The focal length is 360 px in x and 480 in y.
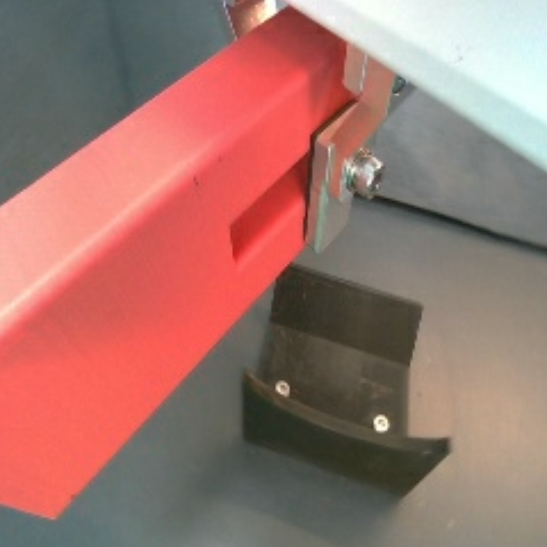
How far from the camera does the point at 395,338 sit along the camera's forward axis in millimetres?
290

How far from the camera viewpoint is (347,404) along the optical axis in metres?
0.274

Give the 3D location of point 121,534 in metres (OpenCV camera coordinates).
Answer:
(-0.099, 0.128, 0.231)

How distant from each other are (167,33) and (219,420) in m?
0.330

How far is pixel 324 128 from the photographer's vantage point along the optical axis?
12.7cm

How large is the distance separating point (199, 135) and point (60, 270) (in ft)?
0.143

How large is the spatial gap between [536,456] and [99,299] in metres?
0.319

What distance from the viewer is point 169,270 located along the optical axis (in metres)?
0.104

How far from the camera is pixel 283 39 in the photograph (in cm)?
11.7

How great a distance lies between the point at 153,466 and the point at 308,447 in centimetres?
11.0

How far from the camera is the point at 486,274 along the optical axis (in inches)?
13.84

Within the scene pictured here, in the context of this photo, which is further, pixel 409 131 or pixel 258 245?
pixel 409 131

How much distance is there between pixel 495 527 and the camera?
244mm

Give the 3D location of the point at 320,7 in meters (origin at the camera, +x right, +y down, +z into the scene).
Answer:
(0.011, -0.047, 0.083)

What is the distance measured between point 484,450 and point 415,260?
14.1 cm

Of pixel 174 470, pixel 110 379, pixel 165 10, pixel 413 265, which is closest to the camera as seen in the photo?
pixel 110 379

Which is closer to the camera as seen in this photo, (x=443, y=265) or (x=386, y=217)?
(x=443, y=265)

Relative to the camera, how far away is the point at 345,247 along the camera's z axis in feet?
1.178

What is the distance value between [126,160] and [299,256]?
0.867 feet

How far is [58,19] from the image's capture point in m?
0.362

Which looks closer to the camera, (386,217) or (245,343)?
(245,343)

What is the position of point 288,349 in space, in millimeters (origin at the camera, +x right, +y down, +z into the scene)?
(12, 47, 293)

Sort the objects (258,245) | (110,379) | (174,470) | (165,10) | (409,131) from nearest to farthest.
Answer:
(110,379) → (258,245) → (174,470) → (409,131) → (165,10)
